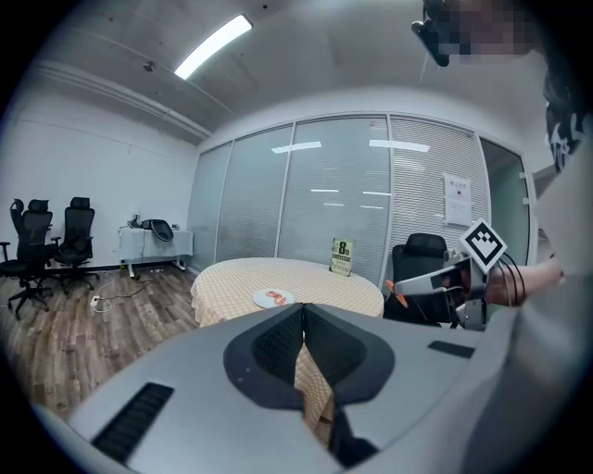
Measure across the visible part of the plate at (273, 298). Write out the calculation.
True span ≈ 15.1 cm
Edge pixels: (253, 299), (294, 299)
Span in pixels = 294 - 253 = 41 px
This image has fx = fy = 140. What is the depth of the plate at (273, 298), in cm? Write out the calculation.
Distance from the camera = focal length * true span / span in pixels = 140 * 15.1 / 41 = 51.6 cm
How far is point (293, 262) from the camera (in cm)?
115.8
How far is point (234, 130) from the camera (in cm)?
193.9
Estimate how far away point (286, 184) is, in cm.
152.2
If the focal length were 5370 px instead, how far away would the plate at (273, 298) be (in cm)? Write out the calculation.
Distance from the camera = focal length * true span / span in pixels = 5370 * 15.1 / 41 = 1977.7 cm
